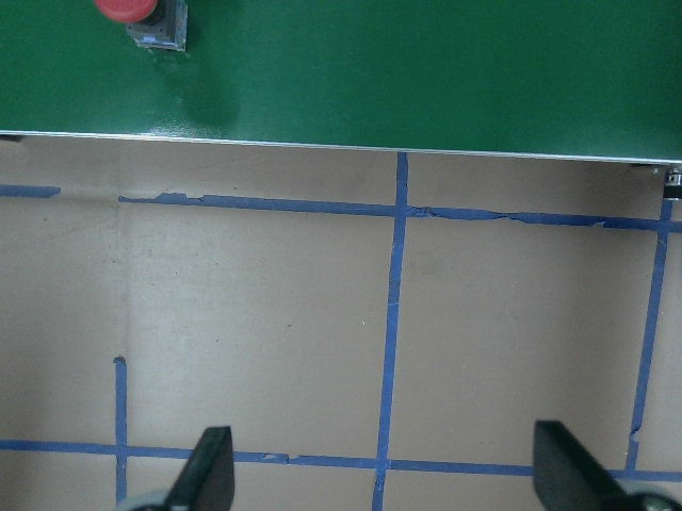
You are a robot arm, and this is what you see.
Pixel <422, 132> or pixel <88, 289>, which one's closer?
pixel <422, 132>
Pixel <189, 133> or pixel <632, 185>, which one's closer?
pixel <189, 133>
More than 20cm between the camera and pixel <180, 375>?
yep
How far does pixel <502, 447> lie from the point of view of this shot in cm? Roughly is fine. Digits only.
47
From where this photo was taken, how far away is pixel <3, 496> in cm? Roughly is fine. Digits only.
47
